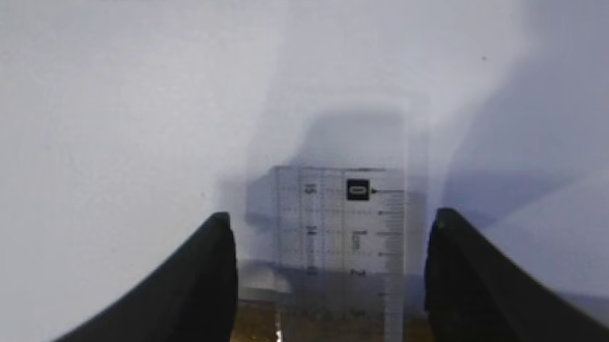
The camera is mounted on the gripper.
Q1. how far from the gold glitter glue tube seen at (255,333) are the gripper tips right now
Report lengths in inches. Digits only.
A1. 1.3

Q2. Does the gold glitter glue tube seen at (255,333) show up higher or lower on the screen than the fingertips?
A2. lower

